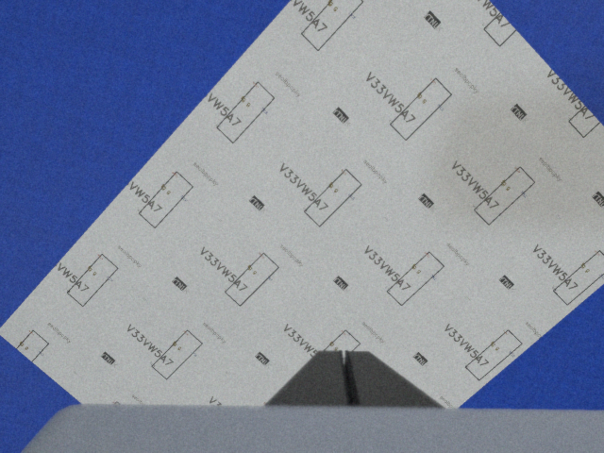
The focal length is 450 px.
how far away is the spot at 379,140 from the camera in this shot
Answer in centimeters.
About 22.3 cm from the camera.
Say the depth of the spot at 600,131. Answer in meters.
Somewhere near 0.219 m.
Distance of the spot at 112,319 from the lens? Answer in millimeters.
Estimated at 246 mm.
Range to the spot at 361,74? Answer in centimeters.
Around 21.8 cm.
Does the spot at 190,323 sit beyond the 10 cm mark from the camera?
Yes.
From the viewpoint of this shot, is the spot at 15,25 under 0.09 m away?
No.
